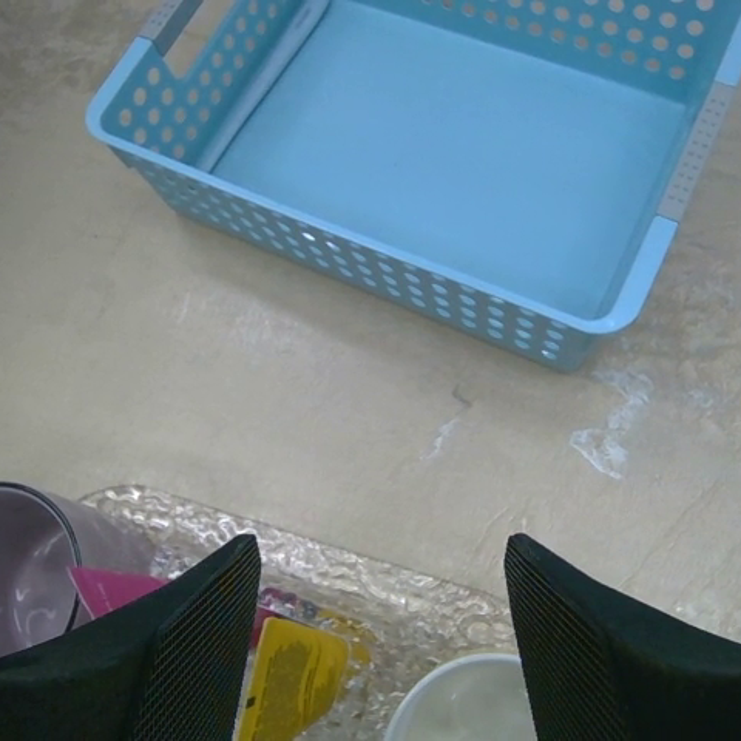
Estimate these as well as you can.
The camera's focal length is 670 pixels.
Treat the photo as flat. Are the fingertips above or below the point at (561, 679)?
above
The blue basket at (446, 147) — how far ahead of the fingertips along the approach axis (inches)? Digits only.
12.6
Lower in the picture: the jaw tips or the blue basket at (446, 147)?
the jaw tips
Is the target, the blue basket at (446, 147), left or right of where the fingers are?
right
